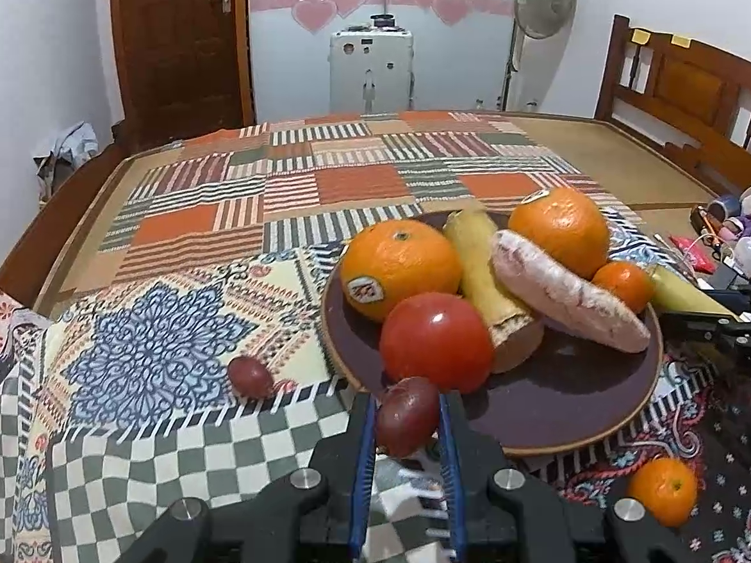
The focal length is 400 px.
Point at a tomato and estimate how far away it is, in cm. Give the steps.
Pixel: (435, 337)
Opposite edges: (382, 328), (493, 353)
Size in pixels = √((493 − 382)² + (353 − 328)²) = 114 px
Real size ≈ 4.8 cm
Depth = focal length × real size ÷ size in pixels = 400 × 4.8 ÷ 114 = 16.8 cm
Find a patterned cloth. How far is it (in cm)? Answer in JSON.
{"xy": [118, 412], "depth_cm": 17.3}
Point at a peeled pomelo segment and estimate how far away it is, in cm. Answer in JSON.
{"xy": [588, 311], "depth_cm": 16.5}
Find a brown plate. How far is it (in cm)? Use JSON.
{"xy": [574, 392], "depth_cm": 18.3}
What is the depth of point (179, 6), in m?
1.58
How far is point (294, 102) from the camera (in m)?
1.81
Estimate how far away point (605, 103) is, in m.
1.43
